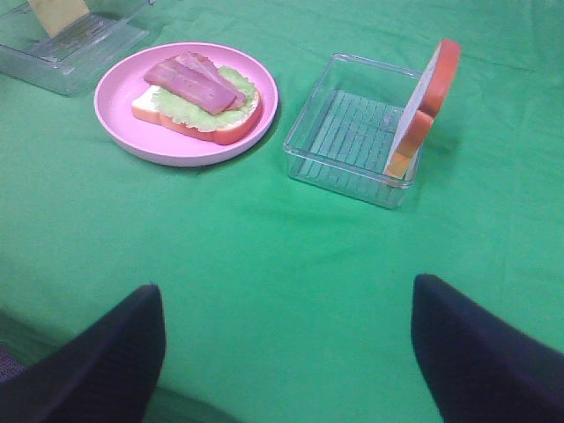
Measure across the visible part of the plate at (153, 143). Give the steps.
Actual size ≈ 20.2 cm
Opposite edges: (94, 104), (277, 104)
Apparent size = 277 - 94 = 183 px
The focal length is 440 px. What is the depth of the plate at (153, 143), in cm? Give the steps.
Depth = focal length · actual size / apparent size = 440 · 20.2 / 183 = 48.6 cm
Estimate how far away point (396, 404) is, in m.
0.33
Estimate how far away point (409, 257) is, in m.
0.41
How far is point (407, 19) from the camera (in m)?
0.71
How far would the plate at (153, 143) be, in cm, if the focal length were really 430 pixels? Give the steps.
Depth = focal length · actual size / apparent size = 430 · 20.2 / 183 = 47.5 cm
